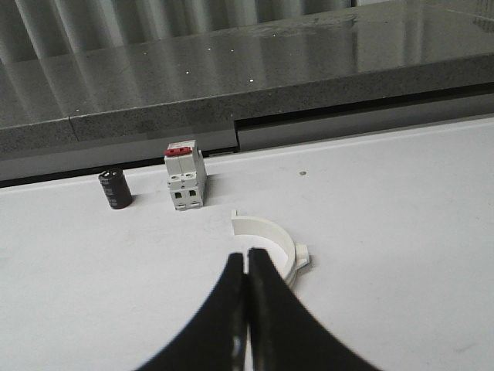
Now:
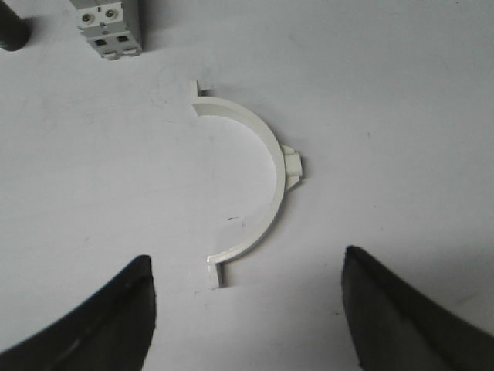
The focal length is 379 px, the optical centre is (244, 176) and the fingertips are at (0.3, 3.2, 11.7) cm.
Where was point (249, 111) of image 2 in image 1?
[272, 222]
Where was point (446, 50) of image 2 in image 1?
[411, 199]
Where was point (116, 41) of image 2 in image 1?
[187, 194]
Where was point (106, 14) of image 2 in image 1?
[186, 175]
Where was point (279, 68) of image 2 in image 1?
[295, 210]
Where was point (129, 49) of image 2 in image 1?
[194, 203]
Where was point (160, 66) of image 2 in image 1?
[212, 212]
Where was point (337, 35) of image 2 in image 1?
[335, 194]
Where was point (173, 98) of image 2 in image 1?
[218, 227]
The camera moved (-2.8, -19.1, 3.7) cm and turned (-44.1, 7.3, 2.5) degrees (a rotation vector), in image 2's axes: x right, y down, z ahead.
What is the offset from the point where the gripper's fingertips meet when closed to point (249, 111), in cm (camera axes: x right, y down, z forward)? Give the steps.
Same point in image 1: (272, 222)
Lens distortion: small
Corrected for the turn = (272, 222) rotated by (44.1, -7.3, -2.5) degrees = (216, -112)
Parallax in y = -112 - 111 = -223 px
Pixels from centre = -112 - 176 = -288 px
Depth = (focal length · move down - pixels from centre · move ahead) / parallax = (379 · (-19.1) - (-288) · 3.7) / (-223) = (-7238.9 - (-1065.6)) / (-223) = -6173.3 / (-223) = 27.7 cm
Right of the camera = (x - centre x) · depth / focal length = (249 - 244) · 27.7 / 379 = 0.4 cm
Down from the camera = (y - centre y) · depth / focal length = (111 - 176) · 27.7 / 379 = -4.8 cm
From the fingertips = (right, down, depth) - fingertips = (0.4, -4.8, 27.7) - (0.3, 3.2, 11.7) = (0.1, -8.0, 16.0) cm
Between the fingers? no
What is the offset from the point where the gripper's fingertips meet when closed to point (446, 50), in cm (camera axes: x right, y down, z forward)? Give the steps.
Same point in image 1: (411, 199)
Lens distortion: small
Corrected for the turn = (411, 199) rotated by (44.1, -7.3, -2.5) degrees = (389, -150)
Parallax in y = -150 - 50 = -200 px
Pixels from centre = -150 - 176 = -326 px
Depth = (focal length · move down - pixels from centre · move ahead) / parallax = (379 · (-19.1) - (-326) · 3.7) / (-200) = (-7238.9 - (-1206.2)) / (-200) = -6032.7 / (-200) = 30.2 cm
Right of the camera ≈ 16.0 cm
Down from the camera ≈ -9.9 cm
From the fingertips = (right, down, depth) - fingertips = (16.0, -9.9, 30.2) - (0.3, 3.2, 11.7) = (15.7, -13.1, 18.5) cm
Between the fingers? no
